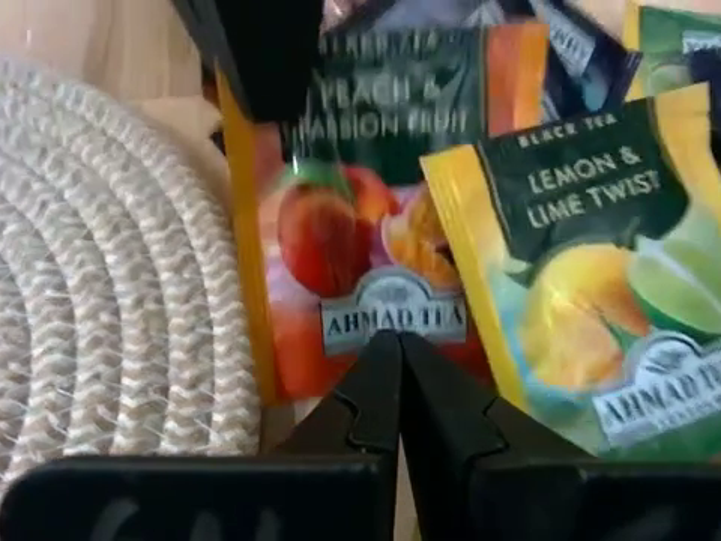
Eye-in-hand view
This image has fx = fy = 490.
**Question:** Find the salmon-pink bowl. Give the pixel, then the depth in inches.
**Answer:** Not found.

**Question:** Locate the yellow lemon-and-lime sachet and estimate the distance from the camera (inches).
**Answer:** (613, 286), 4 in

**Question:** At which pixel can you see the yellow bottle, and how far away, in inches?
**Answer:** Can't see any yellow bottle.

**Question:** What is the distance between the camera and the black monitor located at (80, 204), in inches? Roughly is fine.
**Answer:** Not in view.

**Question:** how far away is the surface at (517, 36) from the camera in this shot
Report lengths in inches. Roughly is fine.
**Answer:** 4

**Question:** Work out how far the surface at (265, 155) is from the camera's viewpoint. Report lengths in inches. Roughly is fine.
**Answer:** 4

